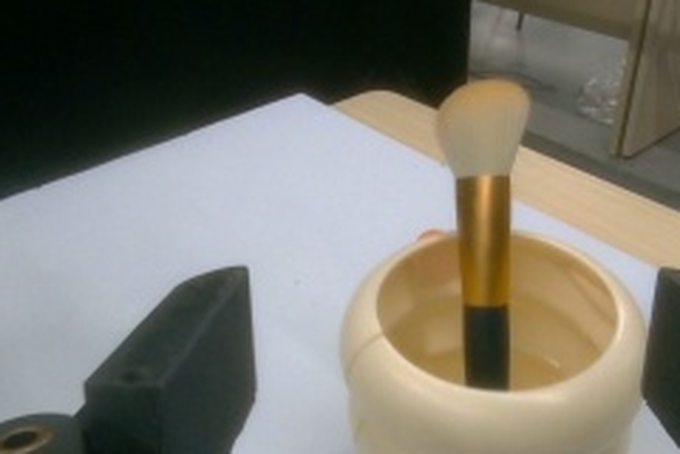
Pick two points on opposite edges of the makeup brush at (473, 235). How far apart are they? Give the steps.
Physical span ≈ 10.0 cm
Endpoints: (464, 366), (485, 80)
Span in pixels = √((485 − 464)² + (366 − 80)²) = 287 px
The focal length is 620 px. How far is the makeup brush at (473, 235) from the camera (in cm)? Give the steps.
Depth = focal length × physical span / span in pixels = 620 × 10.0 / 287 = 21.6 cm
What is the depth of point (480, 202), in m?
0.214
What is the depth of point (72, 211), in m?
0.445
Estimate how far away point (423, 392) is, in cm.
17.5
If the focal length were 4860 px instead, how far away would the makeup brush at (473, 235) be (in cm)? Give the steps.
Depth = focal length × physical span / span in pixels = 4860 × 10.0 / 287 = 169.3 cm
